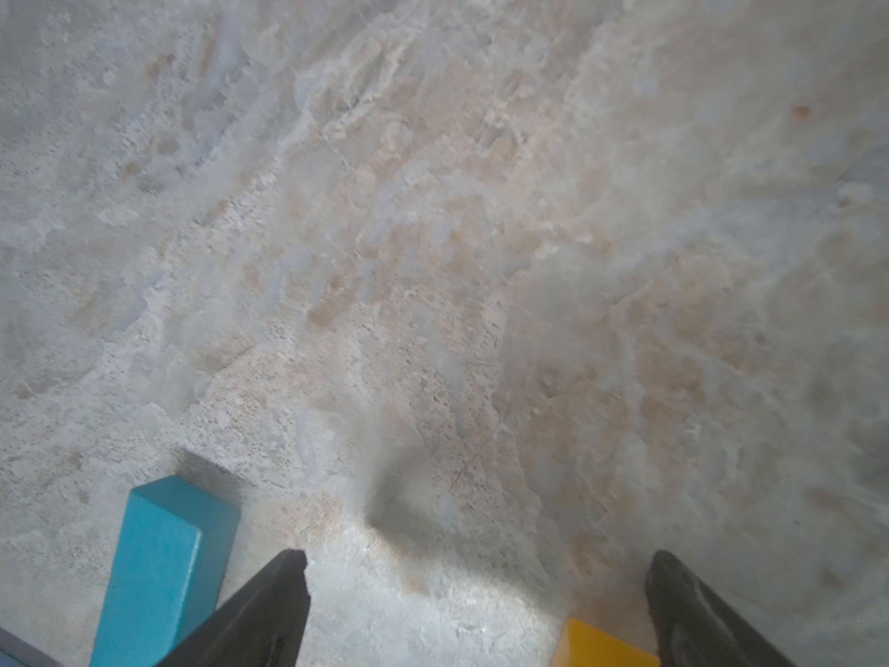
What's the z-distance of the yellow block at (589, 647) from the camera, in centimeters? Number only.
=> 9.5
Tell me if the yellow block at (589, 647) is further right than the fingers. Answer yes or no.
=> Yes
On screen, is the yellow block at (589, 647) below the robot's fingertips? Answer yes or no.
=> Yes
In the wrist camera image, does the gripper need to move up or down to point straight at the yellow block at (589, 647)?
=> down
